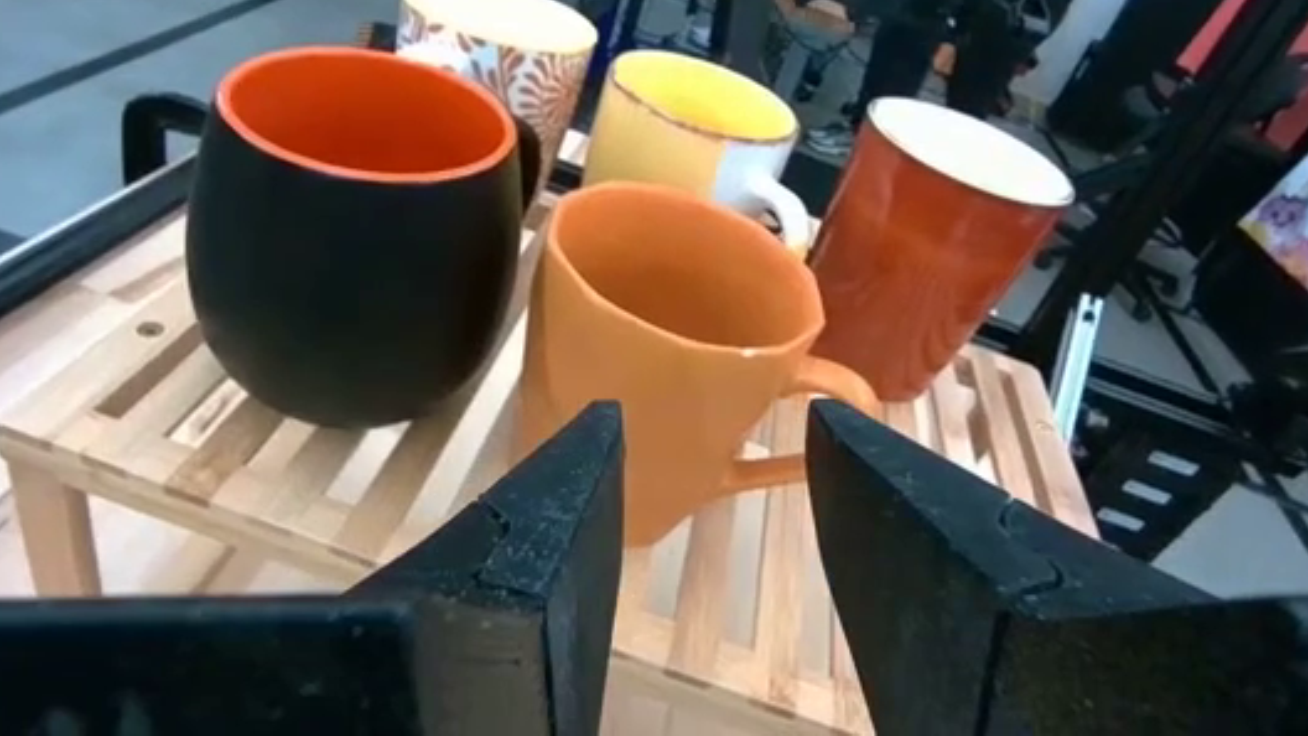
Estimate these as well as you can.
The estimated depth of the orange mug at (x=623, y=281) from the camera is 0.271 m.
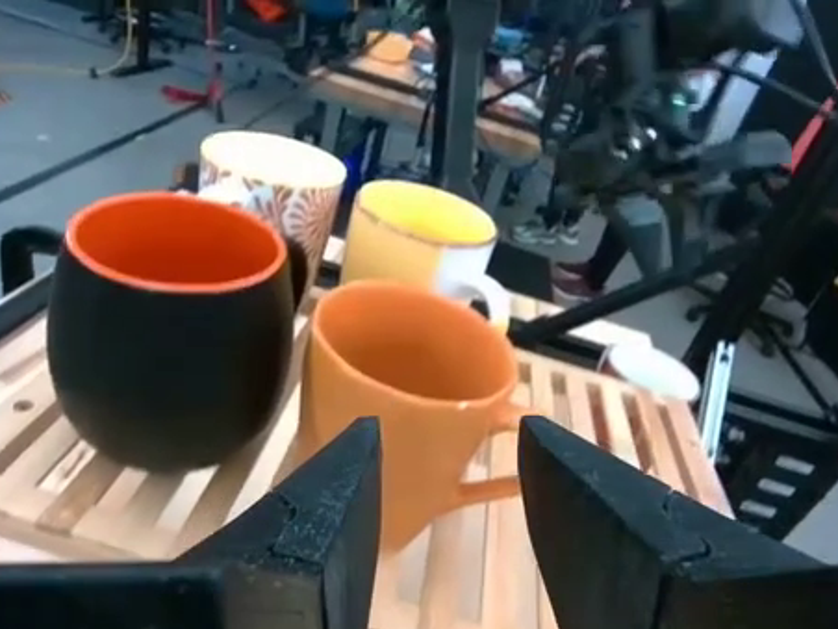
The estimated depth of the orange mug at (x=410, y=362) from the camera is 0.277 m.
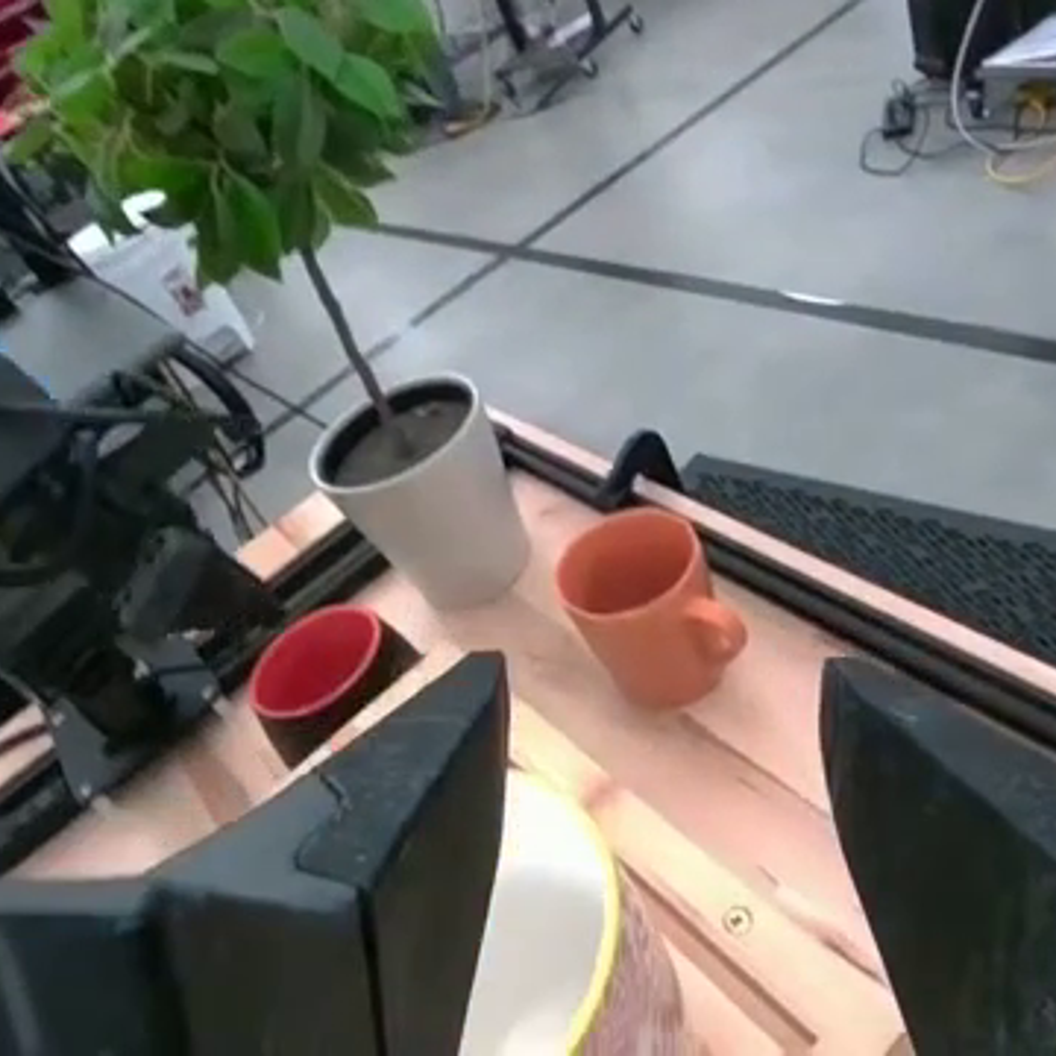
The estimated depth of the dark mug at (x=341, y=655) from the camera is 0.591 m.
